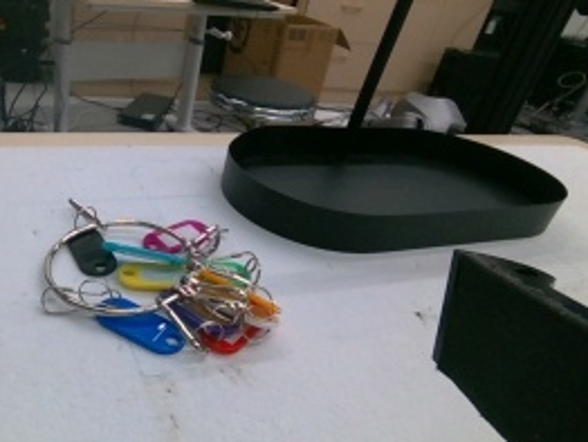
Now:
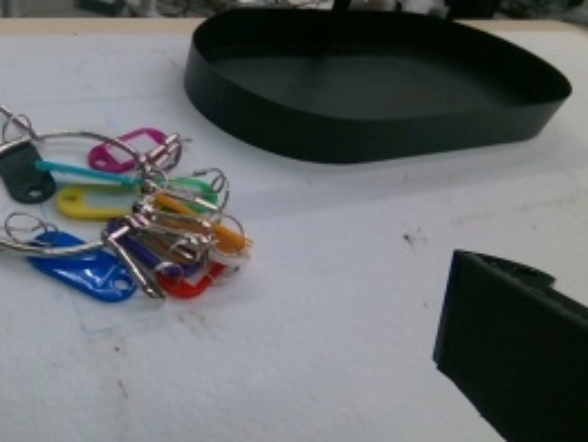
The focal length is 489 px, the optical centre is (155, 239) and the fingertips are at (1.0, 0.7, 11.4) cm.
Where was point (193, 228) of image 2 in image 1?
[231, 296]
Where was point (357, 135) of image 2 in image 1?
[374, 229]
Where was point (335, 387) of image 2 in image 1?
[354, 431]
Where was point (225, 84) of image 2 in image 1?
[257, 186]
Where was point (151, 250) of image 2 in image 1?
[196, 314]
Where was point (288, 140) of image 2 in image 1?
[311, 231]
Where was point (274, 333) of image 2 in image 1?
[301, 385]
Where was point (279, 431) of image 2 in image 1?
out of view
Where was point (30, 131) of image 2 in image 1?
[96, 220]
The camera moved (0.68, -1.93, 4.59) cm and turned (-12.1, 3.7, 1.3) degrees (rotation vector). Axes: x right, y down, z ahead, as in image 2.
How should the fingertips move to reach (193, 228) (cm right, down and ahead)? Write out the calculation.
In image 1: (231, 296)
Lens distortion: small
Corrected for the turn = (231, 296) rotated by (12.1, -3.7, -1.3) degrees = (199, 191)
Parallax in y = 191 - 228 = -37 px
Pixels from centre = 191 - 239 = -48 px
Depth = (focal length * move down - pixels from centre * move ahead) / parallax = (489 * (-1.93) - (-48) * 4.59) / (-37) = (-943.77 - (-220.32)) / (-37) = -723.45 / (-37) = 19.6 cm
Right of the camera = (x - centre x) * depth / focal length = (193 - 155) * 19.6 / 489 = 1.5 cm
Down from the camera = (y - centre y) * depth / focal length = (228 - 239) * 19.6 / 489 = -0.4 cm
From the fingertips = (right, down, depth) - fingertips = (1.5, -0.4, 19.6) - (1.0, 0.7, 11.4) = (0.5, -1.1, 8.2) cm
Would the fingertips close on that exact spot? no
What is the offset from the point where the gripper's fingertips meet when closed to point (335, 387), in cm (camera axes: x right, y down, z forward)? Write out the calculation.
In image 1: (354, 431)
Lens distortion: small
Corrected for the turn = (354, 431) rotated by (12.1, -3.7, -1.3) degrees = (311, 313)
Parallax in y = 313 - 387 = -74 px
Pixels from centre = 313 - 239 = 74 px
Depth = (focal length * move down - pixels from centre * move ahead) / parallax = (489 * (-1.93) - 74 * 4.59) / (-74) = (-943.77 - 339.66) / (-74) = -1283.43 / (-74) = 17.3 cm
Right of the camera = (x - centre x) * depth / focal length = (335 - 155) * 17.3 / 489 = 6.4 cm
Down from the camera = (y - centre y) * depth / focal length = (387 - 239) * 17.3 / 489 = 5.2 cm
From the fingertips = (right, down, depth) - fingertips = (6.4, 5.2, 17.3) - (1.0, 0.7, 11.4) = (5.4, 4.5, 5.9) cm
Would the fingertips close on that exact spot? no
